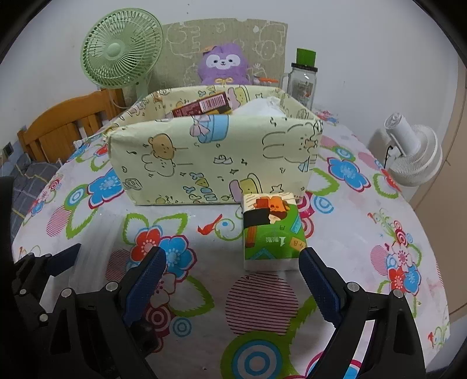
At which pixel can you see a cartoon-printed storage box, and how far away, in centimetres?
=> [216, 156], 14.4 cm
Planning a pinch grasp on the green tissue packet: how wide is it? Use centimetres. Number only.
=> 5.2
